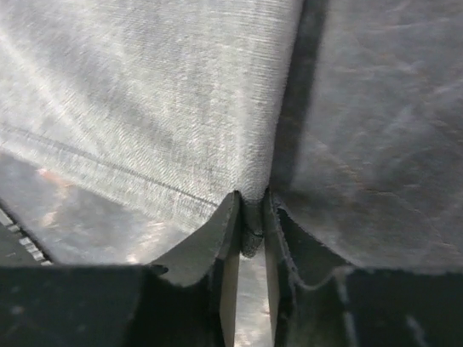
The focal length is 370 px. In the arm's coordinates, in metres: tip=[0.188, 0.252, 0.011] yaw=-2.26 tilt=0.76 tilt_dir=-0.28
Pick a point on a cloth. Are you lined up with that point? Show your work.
Cloth: pixel (100, 61)
Where the gripper would land if lowered straight down: (253, 199)
Offset right in the image ~ -0.078 m
Offset up in the image ~ 0.057 m
Image right, in the arm's axes = (cos(yaw), sin(yaw)) = (cos(-2.26), sin(-2.26)) = (-0.636, -0.772)
Image up, in the arm's axes = (-sin(yaw), cos(yaw)) = (0.772, -0.636)
Move = offset right * image right + offset up * image up = -0.078 * (-0.636, -0.772) + 0.057 * (0.772, -0.636) = (0.094, 0.024) m
Goal = tip + move = (0.188, 0.252) + (0.094, 0.024) = (0.282, 0.276) m
Distance to move = sqrt(0.094**2 + 0.024**2) = 0.097 m
Lined up (within 0.02 m)? 0.097 >= 0.02, so no
